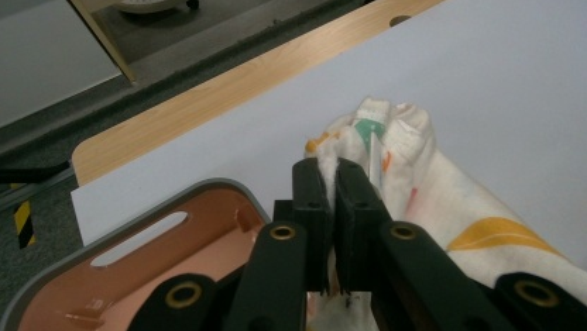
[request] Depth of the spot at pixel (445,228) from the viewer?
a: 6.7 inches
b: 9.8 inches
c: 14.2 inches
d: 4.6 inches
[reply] d
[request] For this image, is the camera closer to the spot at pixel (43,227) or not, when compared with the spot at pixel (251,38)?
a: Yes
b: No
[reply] a
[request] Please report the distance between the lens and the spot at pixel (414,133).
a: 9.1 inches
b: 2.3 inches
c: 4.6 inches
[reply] c
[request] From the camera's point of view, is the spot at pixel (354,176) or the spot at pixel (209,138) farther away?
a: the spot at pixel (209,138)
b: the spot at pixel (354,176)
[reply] a
